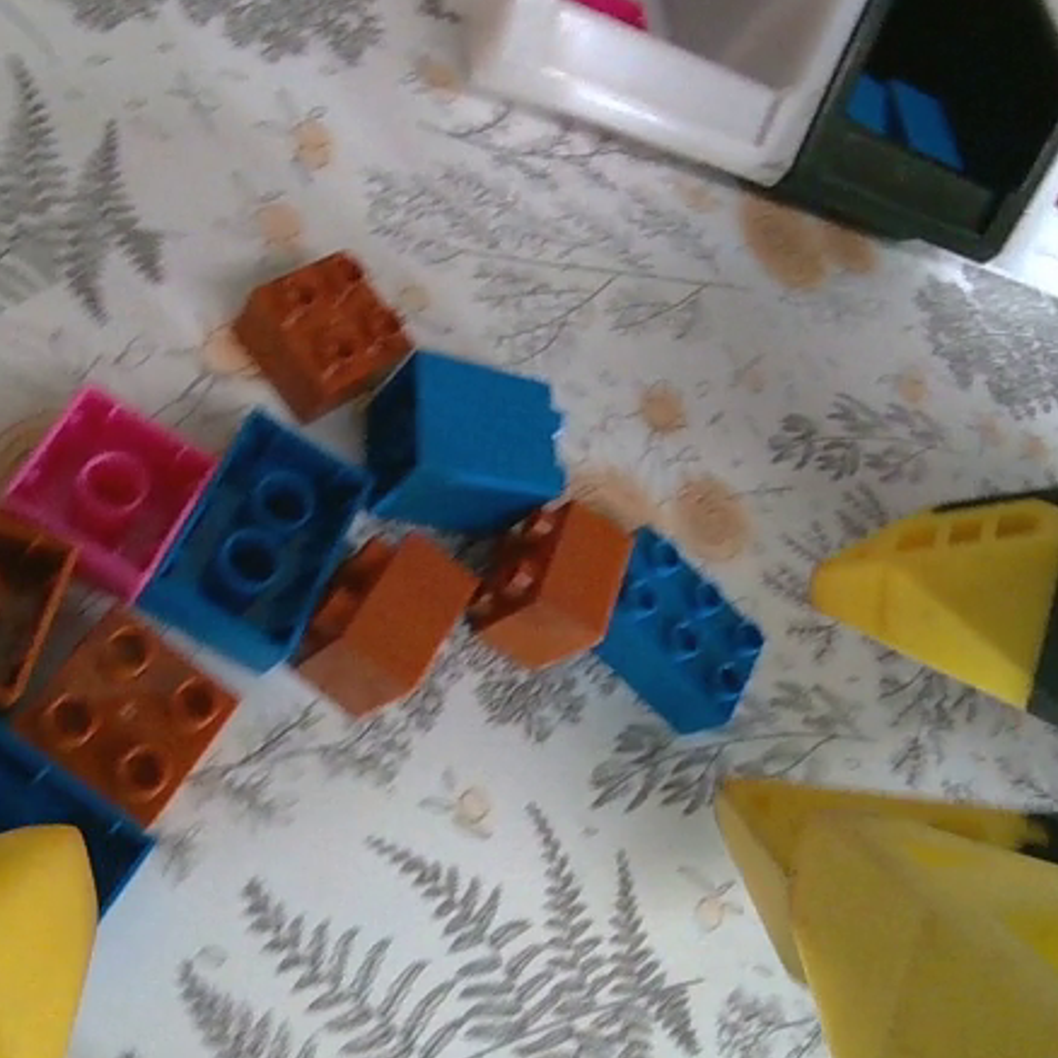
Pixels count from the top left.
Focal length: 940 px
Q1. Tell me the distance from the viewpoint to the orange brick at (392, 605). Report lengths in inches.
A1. About 7.8 inches.

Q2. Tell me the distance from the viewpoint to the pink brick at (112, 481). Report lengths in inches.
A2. About 7.5 inches.

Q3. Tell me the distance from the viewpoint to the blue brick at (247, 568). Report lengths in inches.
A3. About 7.9 inches.

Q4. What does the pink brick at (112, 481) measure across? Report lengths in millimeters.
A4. Around 31 millimeters across.

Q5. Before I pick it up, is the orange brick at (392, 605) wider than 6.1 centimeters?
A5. no

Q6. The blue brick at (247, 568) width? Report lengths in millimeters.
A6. Best guess: 31 millimeters.

